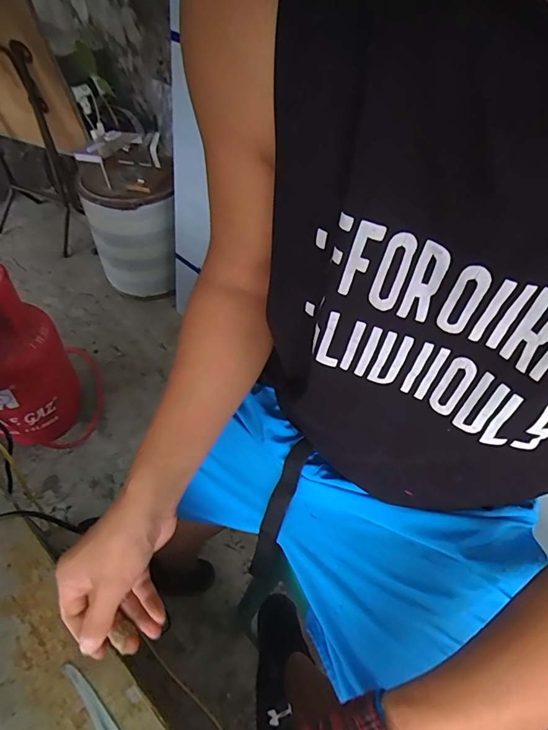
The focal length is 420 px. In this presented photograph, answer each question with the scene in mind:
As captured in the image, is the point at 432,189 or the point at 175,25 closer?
the point at 432,189

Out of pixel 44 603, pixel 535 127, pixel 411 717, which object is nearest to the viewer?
pixel 535 127

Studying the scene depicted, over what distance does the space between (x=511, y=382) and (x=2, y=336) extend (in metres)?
1.177

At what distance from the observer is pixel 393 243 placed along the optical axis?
237 millimetres

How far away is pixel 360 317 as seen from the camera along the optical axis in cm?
27.2

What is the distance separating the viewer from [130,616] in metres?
0.380

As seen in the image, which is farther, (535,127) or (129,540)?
(129,540)

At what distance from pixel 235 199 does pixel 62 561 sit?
336mm

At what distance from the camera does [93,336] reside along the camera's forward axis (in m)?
1.692

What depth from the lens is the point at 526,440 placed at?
275 mm

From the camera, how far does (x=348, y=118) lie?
20.7cm

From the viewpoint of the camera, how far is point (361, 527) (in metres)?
0.445

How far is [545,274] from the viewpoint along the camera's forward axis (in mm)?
209

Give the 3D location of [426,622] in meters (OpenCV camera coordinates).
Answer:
(0.141, 0.239, 0.395)

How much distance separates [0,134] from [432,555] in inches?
103.00

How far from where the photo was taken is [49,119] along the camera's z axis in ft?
6.003

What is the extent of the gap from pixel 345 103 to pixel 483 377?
17.5 centimetres

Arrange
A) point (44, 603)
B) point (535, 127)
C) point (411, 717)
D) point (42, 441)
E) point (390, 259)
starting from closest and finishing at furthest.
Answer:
point (535, 127), point (390, 259), point (411, 717), point (44, 603), point (42, 441)

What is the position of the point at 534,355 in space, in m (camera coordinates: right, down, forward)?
(0.145, -0.005, 0.236)

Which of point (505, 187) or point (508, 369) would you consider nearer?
point (505, 187)

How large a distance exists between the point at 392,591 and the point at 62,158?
7.566 ft

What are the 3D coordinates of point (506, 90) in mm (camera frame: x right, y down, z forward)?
(94, -110, 171)

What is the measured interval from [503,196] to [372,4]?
9.9cm
